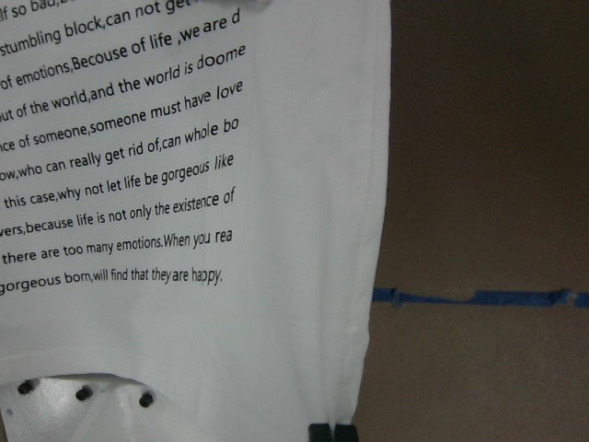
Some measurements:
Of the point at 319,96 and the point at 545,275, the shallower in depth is the point at 319,96.
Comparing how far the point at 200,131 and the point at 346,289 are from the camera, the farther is the point at 200,131.
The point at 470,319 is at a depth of 288mm.
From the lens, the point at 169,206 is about 263mm away.
